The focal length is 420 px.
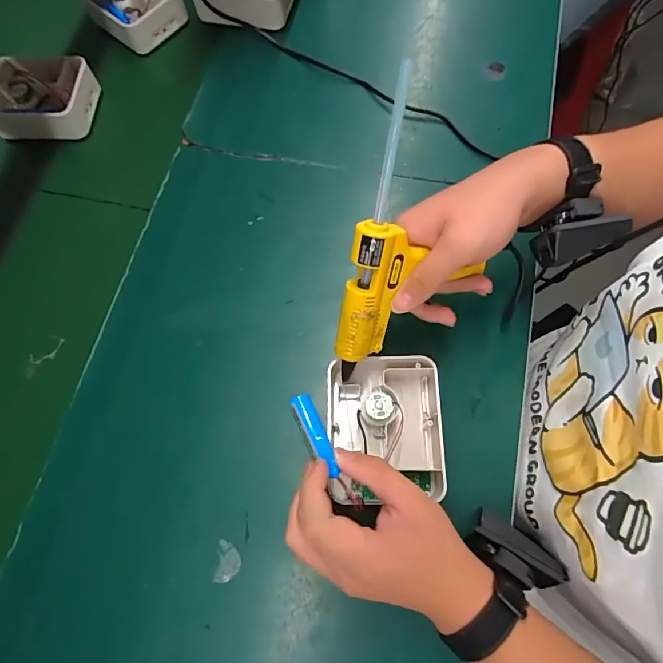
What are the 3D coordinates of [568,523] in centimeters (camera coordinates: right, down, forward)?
(17.9, 14.6, 30.9)

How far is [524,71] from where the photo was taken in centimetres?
55.8

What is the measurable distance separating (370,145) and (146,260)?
29.3 cm

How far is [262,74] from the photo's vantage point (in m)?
0.571

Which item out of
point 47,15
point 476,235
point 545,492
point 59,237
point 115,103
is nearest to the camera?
point 476,235

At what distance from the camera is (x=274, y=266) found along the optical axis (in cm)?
47.2

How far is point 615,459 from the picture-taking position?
29.0cm

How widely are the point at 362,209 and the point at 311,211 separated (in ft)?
0.193

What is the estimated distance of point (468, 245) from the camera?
308 millimetres

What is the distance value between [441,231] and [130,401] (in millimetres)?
345

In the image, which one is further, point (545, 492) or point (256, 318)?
point (256, 318)

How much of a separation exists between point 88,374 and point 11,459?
115mm

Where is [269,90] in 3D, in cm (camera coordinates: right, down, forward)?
(-8.2, -31.4, 56.4)

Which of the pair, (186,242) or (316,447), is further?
(186,242)

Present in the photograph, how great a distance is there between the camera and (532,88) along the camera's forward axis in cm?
57.4

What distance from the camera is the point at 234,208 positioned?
49.6 cm

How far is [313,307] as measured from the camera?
1.480 feet

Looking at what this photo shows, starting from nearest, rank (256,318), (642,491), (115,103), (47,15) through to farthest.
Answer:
1. (642,491)
2. (256,318)
3. (115,103)
4. (47,15)

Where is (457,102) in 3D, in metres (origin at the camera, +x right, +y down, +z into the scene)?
(0.165, -0.300, 0.571)

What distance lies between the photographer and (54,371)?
1.467 ft

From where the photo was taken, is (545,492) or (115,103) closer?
(545,492)

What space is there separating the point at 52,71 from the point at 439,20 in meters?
0.527

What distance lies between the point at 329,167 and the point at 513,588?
1.500 ft
